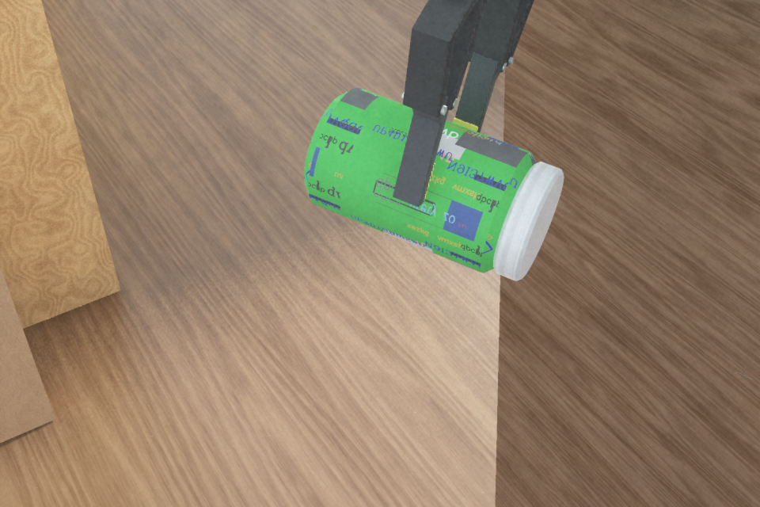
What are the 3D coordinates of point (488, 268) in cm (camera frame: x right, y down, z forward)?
(5.7, 0.8, 56.8)

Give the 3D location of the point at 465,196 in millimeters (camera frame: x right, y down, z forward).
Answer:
(43, -29, 546)

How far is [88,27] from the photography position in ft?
8.966

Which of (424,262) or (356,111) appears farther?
(424,262)

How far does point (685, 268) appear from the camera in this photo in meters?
0.748

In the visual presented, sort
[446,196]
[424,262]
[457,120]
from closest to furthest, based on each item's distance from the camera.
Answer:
[446,196] → [457,120] → [424,262]

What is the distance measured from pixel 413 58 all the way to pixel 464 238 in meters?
0.106

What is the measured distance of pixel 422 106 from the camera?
50.4 centimetres

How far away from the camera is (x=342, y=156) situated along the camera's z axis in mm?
563

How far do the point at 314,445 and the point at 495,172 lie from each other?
1146mm

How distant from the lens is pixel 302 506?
5.073 ft

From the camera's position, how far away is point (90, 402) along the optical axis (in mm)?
1726

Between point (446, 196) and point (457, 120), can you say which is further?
point (457, 120)

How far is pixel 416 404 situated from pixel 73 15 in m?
1.631

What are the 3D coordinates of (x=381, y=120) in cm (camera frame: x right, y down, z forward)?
(0.1, -6.9, 56.5)

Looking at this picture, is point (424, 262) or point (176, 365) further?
point (424, 262)

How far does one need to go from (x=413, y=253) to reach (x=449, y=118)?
0.457 m

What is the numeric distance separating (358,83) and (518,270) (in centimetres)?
193.7

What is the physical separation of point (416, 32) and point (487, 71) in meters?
0.118

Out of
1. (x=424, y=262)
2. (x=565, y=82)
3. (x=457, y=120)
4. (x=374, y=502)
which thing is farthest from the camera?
(x=424, y=262)

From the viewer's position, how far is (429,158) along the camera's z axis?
0.531 metres

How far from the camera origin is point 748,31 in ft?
2.023

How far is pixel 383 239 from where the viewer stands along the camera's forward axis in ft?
6.585
